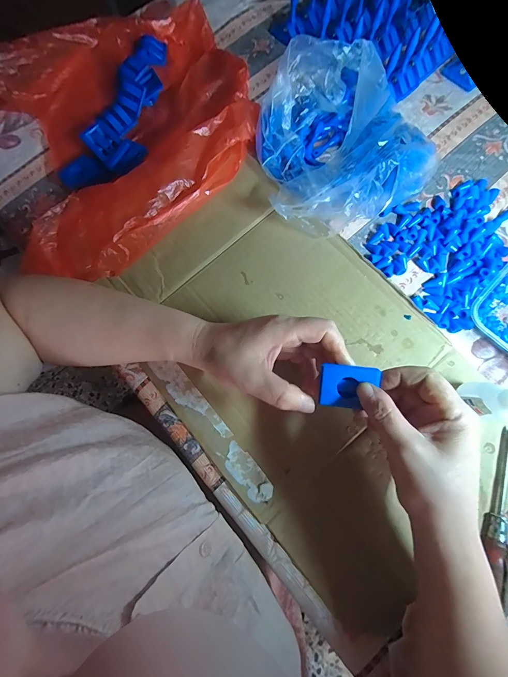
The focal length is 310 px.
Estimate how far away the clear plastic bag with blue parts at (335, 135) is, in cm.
32.2
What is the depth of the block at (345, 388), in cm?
24.5
